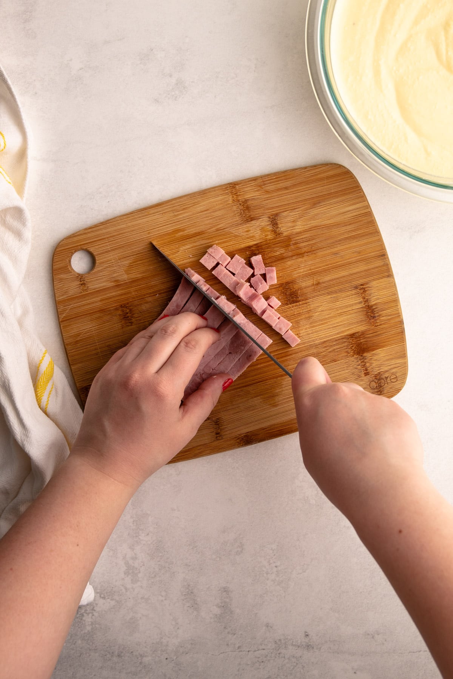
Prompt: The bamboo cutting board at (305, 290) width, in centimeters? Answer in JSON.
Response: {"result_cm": 25.2}

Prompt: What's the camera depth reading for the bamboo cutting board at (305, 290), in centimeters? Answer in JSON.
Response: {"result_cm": 57.4}

